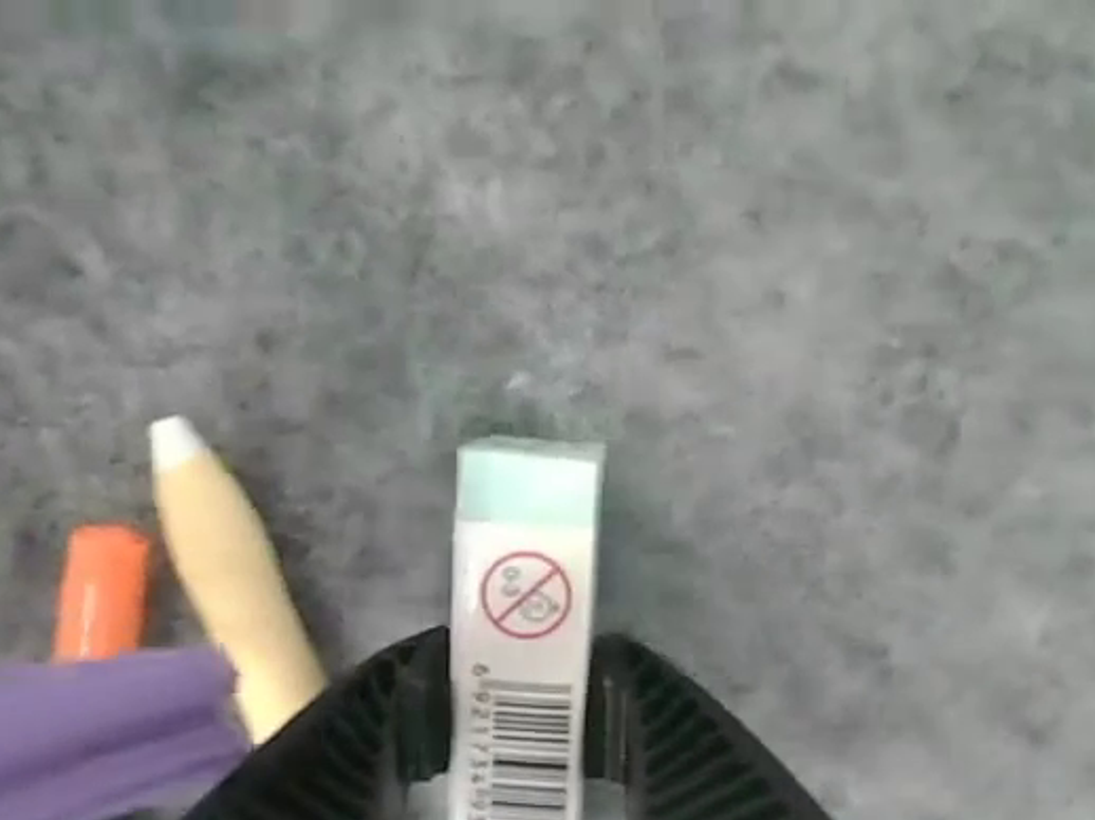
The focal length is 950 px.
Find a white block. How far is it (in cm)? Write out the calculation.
Location: (527, 531)
Edges: (453, 687), (584, 695)
Size in the image = √((584 - 453)² + (695 - 687)²) = 131 px
True size ≈ 1.6 cm
Depth = focal length × true size / size in the image = 950 × 1.6 / 131 = 11.6 cm
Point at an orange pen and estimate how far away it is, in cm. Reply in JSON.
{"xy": [100, 590], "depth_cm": 11.7}
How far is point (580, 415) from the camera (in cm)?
12.1
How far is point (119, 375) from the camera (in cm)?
12.1
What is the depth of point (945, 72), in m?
0.11
